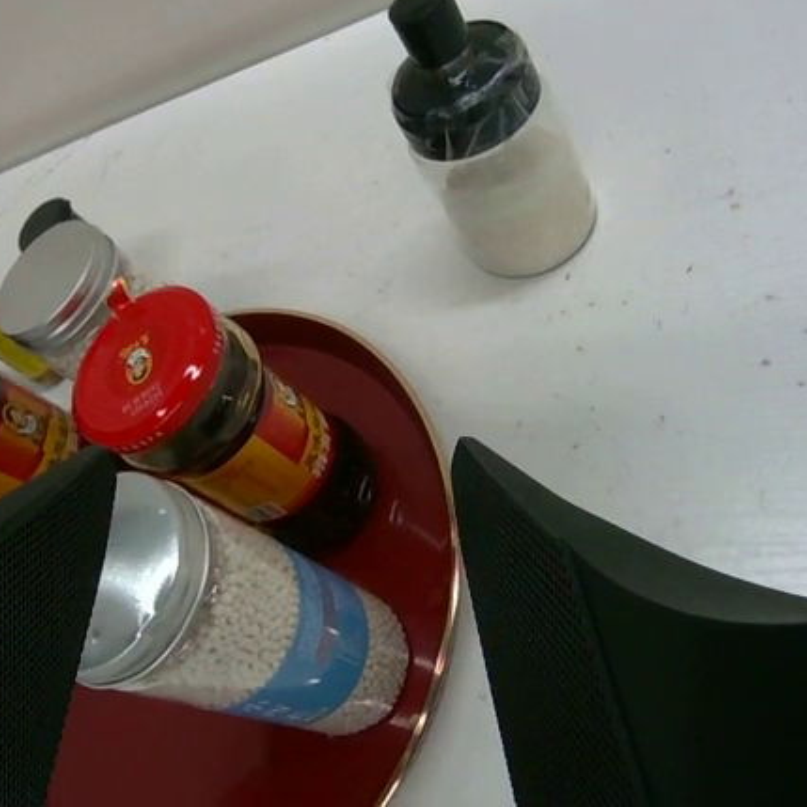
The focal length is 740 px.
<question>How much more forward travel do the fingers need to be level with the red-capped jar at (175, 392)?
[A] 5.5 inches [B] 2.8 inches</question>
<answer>B</answer>
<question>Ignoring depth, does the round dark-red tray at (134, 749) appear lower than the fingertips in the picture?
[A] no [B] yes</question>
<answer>B</answer>
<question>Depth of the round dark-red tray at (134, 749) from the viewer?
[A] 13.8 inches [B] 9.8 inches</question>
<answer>A</answer>
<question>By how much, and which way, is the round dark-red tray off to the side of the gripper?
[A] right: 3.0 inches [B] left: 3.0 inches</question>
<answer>B</answer>
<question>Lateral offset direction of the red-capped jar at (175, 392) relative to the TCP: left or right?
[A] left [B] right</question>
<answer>A</answer>
